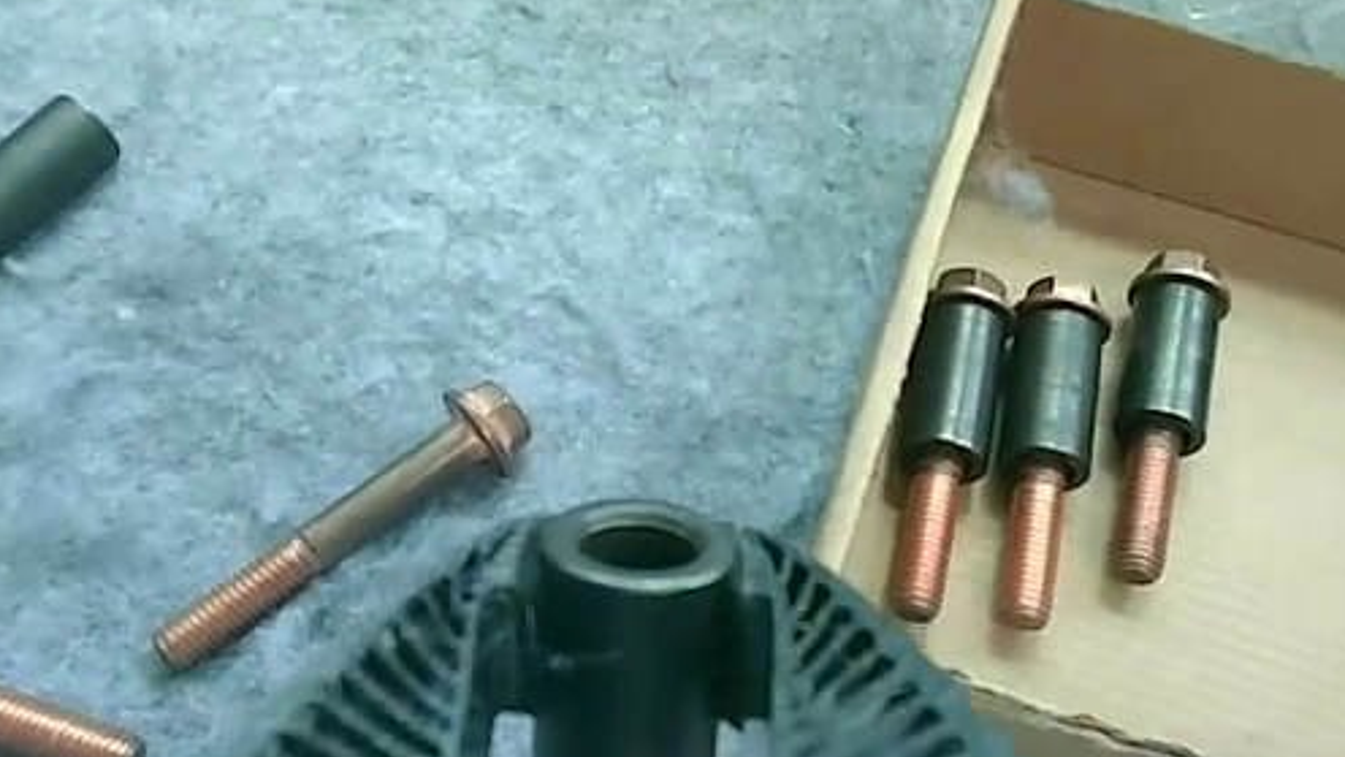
Question: How wide is the copper-coloured bolt at [947, 411] where the fingers would close on it (centimeters)?
Answer: approximately 1.7 cm

Question: For this image, determine the depth of the copper-coloured bolt at [947, 411]. (in centimeters)
Answer: approximately 23.3 cm

